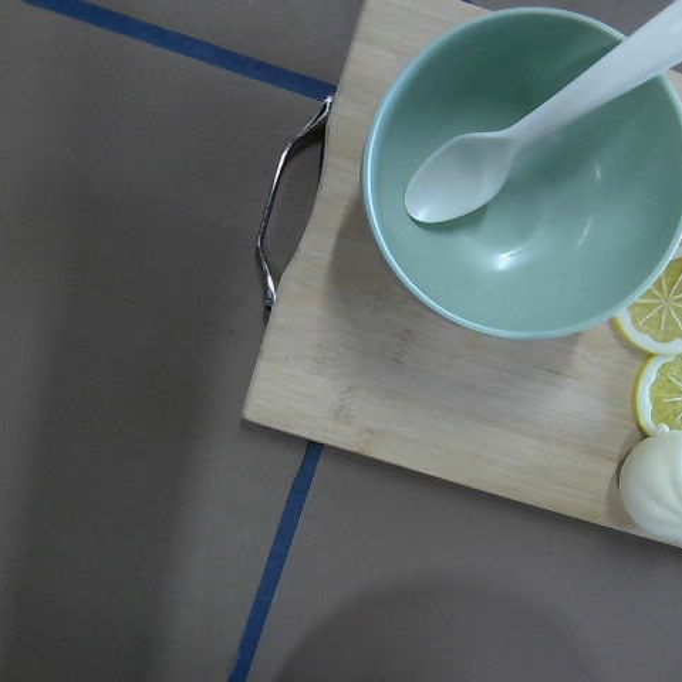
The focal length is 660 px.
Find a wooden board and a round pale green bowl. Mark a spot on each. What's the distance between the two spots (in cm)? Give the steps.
Wooden board: at (364, 372), depth ≈ 34.9 cm
Round pale green bowl: at (586, 223), depth ≈ 31.3 cm
Difference across the image ≈ 12.7 cm
Depth difference = 34.9 - 31.3 = 3.6 cm
Total distance = √(difference across the image² + depth difference²) = √(12.7² + 3.6²) = 13.2 cm
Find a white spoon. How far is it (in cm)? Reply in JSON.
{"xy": [465, 171], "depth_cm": 30.7}
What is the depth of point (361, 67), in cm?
33.5
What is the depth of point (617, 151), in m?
0.300
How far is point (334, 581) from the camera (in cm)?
36.7
